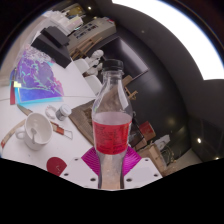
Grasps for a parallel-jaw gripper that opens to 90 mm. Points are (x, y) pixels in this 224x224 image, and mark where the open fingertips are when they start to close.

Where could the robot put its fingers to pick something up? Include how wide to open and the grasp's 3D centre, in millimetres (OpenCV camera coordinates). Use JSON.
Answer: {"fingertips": [[58, 105], [68, 120]], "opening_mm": 85, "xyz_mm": [-225, 5, 353]}

